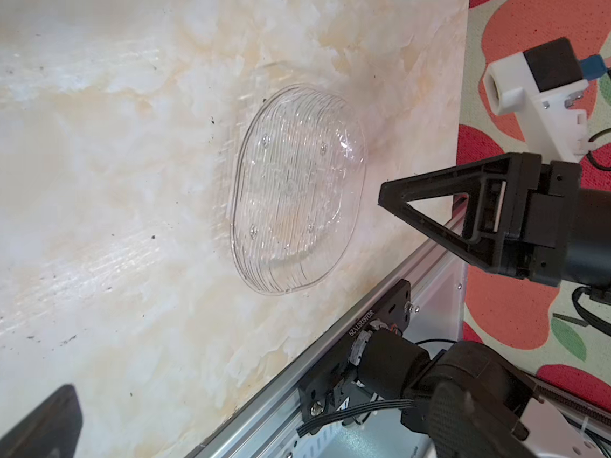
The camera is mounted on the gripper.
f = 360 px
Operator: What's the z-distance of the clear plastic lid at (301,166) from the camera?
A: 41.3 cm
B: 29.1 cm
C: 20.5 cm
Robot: B
